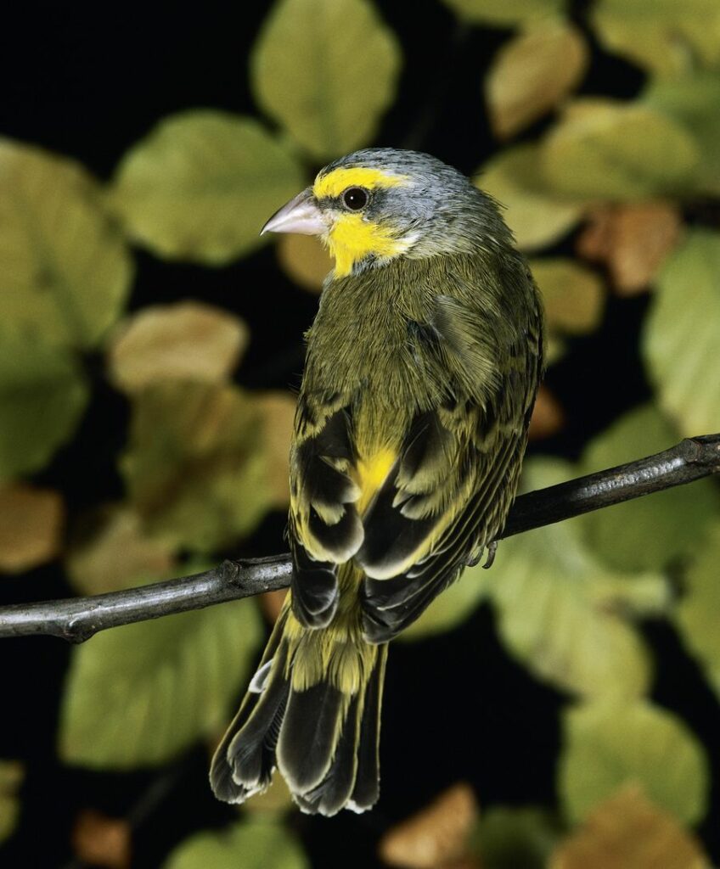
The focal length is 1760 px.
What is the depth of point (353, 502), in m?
0.280
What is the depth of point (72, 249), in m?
0.375
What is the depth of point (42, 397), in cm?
37.5
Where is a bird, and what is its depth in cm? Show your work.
Position in the image: (388, 456)
Edge pixels: (304, 810), (451, 169)
Apparent size = √((451 − 304)² + (810 − 169)²) = 658 px
True size ≈ 11.0 cm
Depth = focal length × true size / apparent size = 1760 × 11.0 / 658 = 29.4 cm
